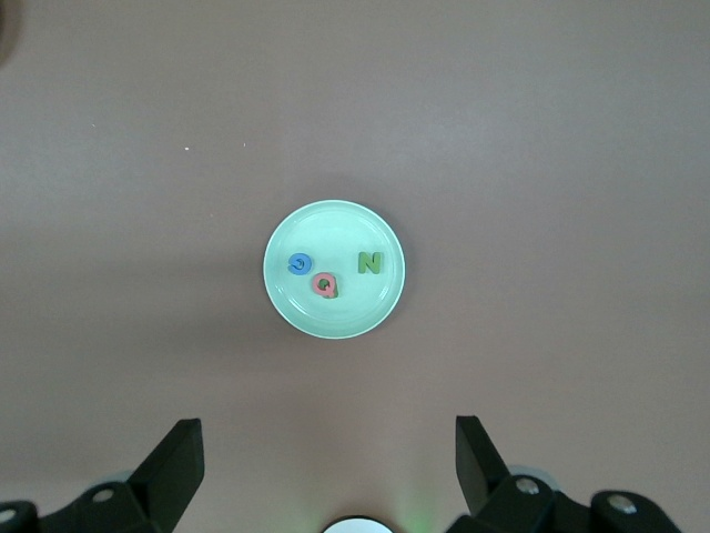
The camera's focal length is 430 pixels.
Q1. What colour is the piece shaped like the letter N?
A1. The N is green.

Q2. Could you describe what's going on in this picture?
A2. A round plate holding three small character-shaped pieces sits on a plain greyish surface. Two black gripper fingers reach in from the lower corners, and part of a round white object shows at the bottom edge.

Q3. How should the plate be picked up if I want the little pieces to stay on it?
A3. Grip it by the rim and keep it level so the loose pieces don't slide off.

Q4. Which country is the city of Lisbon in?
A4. Lisbon is in Portugal.

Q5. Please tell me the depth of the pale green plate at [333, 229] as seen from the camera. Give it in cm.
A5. The pale green plate at [333, 229] sits about 61.2 centimeters away.

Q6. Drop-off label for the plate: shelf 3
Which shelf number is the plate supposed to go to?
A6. It should go to shelf 3.

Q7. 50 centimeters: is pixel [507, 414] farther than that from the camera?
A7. yes

